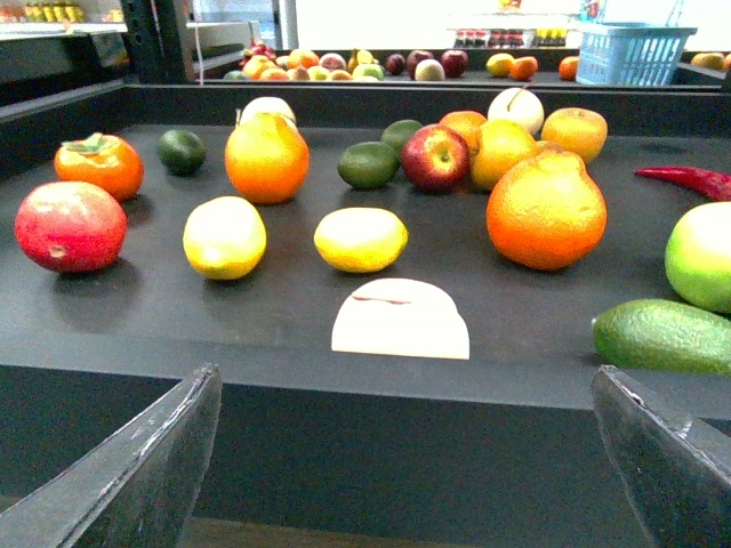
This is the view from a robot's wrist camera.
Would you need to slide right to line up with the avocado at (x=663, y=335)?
yep

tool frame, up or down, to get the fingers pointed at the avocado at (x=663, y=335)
down

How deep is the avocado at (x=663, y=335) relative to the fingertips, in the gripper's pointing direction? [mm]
122

